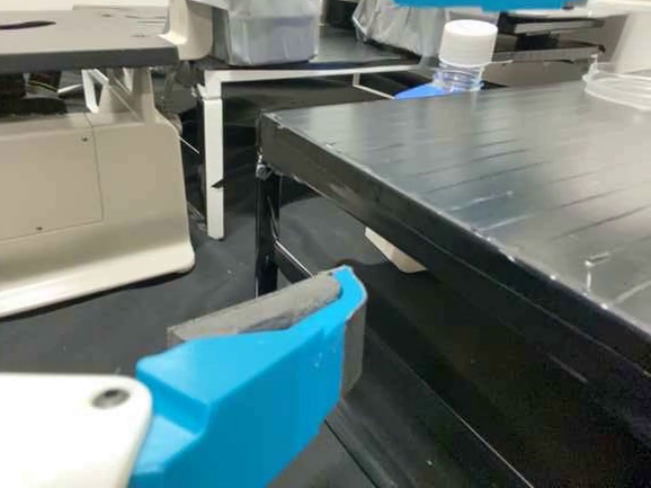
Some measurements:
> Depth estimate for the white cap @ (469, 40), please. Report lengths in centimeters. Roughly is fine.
The depth is 36 centimeters.
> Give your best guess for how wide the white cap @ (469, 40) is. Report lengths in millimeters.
Just about 38 millimeters.
